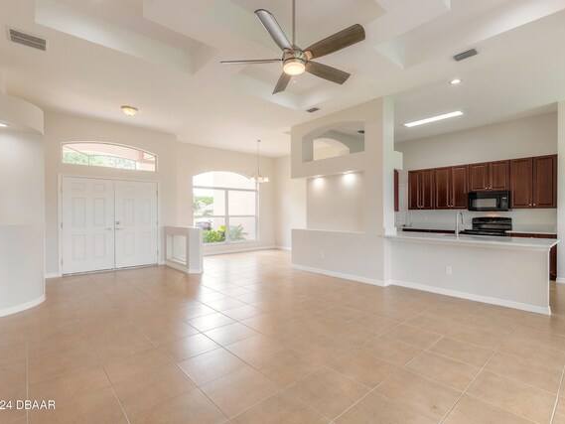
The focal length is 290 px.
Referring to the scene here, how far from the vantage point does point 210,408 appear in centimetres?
203

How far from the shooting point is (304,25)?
339cm

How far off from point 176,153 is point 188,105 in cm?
248

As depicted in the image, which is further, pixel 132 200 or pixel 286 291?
pixel 132 200

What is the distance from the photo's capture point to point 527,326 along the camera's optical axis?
3.26m

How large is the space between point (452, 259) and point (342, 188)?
2.51 meters

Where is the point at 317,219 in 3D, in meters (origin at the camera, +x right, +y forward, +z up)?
(0.81, 6.73, -0.18)

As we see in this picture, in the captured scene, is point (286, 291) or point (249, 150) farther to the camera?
point (249, 150)

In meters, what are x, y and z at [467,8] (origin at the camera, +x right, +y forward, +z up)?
(1.95, 3.02, 2.14)

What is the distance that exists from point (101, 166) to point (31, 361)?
16.0 feet

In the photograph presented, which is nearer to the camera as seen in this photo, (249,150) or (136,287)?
(136,287)

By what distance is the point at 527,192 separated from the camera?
18.9 ft

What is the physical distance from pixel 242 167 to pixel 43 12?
6.85m

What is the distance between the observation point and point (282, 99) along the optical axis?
5.39 m

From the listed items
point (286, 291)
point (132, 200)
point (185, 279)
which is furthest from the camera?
point (132, 200)

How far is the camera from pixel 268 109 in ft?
18.5

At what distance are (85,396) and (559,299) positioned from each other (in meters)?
5.86

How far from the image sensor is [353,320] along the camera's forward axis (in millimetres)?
3564

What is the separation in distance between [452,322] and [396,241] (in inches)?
74.0

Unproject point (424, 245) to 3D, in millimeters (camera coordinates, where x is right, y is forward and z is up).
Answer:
(2372, 4811, -563)

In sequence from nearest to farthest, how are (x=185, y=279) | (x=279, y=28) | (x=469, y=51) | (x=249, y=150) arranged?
(x=279, y=28) → (x=469, y=51) → (x=185, y=279) → (x=249, y=150)

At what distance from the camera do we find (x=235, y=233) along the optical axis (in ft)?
32.8

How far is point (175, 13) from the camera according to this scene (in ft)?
9.38
